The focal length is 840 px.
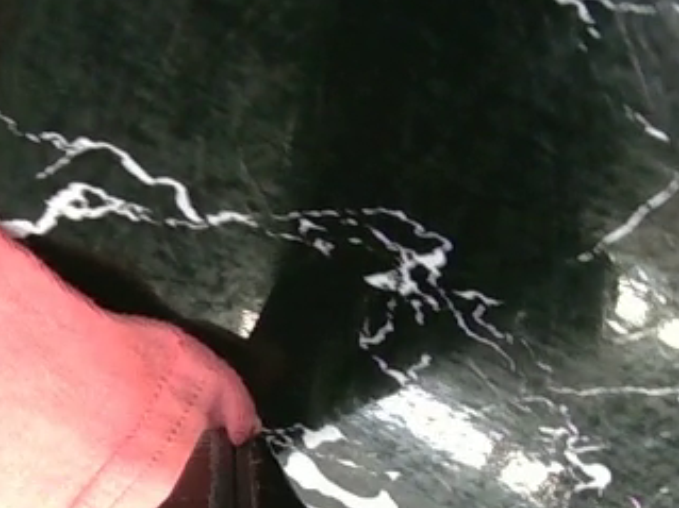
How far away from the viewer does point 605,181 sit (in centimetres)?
10.9

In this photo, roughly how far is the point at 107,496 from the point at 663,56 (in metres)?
0.119

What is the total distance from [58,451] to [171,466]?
23mm

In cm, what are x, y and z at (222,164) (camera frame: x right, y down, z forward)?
(-1.7, -1.3, 11.9)

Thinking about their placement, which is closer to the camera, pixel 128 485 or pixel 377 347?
pixel 377 347

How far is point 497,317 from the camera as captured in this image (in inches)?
4.84

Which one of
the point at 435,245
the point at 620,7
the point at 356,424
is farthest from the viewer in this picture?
the point at 356,424

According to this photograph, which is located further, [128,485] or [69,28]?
[128,485]

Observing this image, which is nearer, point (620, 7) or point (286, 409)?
point (620, 7)

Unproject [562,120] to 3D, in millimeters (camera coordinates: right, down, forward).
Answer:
(27, -16, 106)

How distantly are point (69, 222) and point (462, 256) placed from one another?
6.1 cm

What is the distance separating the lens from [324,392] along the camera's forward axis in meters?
0.137

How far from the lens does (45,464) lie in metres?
0.153

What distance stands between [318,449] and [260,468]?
24 mm

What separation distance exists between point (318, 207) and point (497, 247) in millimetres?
25

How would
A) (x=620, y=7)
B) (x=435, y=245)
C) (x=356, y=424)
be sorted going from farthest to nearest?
(x=356, y=424)
(x=435, y=245)
(x=620, y=7)

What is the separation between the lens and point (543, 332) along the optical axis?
0.402 feet

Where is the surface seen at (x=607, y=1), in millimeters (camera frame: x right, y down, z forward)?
(29, -28, 99)

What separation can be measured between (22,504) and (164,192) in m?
0.081

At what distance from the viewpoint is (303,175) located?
11.7 cm

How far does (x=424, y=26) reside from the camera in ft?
0.341

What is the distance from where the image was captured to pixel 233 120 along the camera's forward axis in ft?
0.378

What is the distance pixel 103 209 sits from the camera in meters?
0.127
